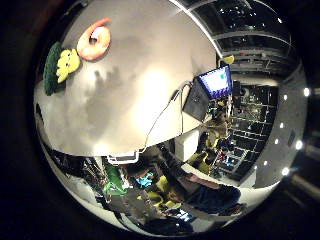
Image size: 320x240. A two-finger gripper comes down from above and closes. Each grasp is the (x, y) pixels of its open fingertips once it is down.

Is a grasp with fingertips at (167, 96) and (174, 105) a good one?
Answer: No

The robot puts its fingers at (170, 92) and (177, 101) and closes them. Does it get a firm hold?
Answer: Yes

